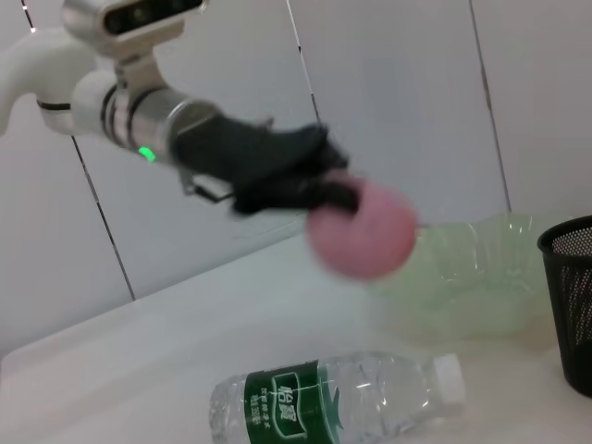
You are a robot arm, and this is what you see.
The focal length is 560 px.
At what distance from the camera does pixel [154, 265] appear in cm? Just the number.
91.8

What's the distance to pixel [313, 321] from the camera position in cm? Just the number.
62.1

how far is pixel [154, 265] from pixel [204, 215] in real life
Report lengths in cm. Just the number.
11.5

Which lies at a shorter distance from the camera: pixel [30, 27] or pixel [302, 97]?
pixel [30, 27]

